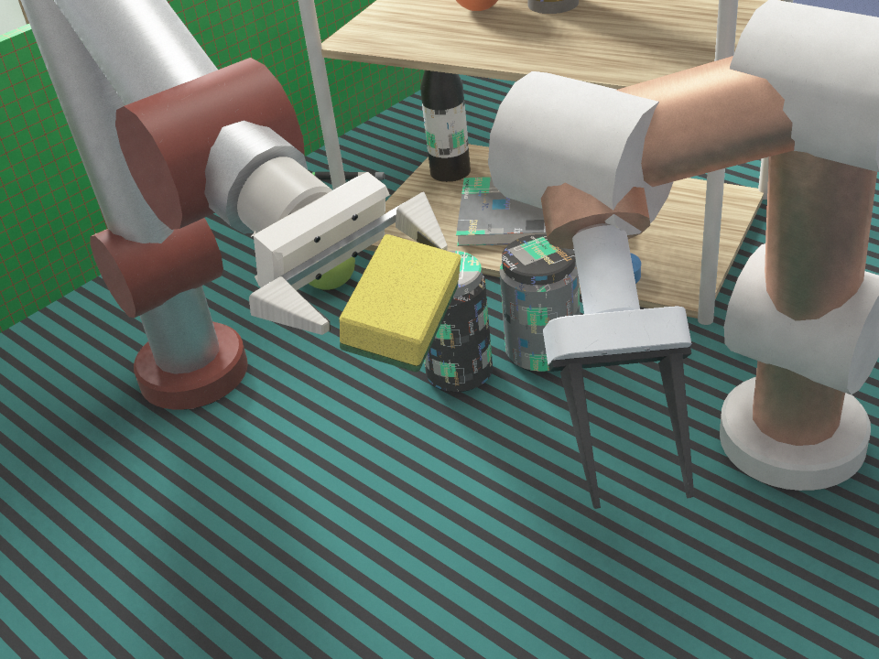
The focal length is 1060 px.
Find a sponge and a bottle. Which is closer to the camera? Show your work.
Sponge: pixel (399, 303), depth ≈ 69.7 cm
Bottle: pixel (445, 125), depth ≈ 149.4 cm
Compare the depths: 69.7 < 149.4
Closer: sponge
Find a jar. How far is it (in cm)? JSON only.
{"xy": [462, 334], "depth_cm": 114.5}
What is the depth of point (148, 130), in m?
0.750
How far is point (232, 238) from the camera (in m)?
1.506
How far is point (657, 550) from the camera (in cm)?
100.0
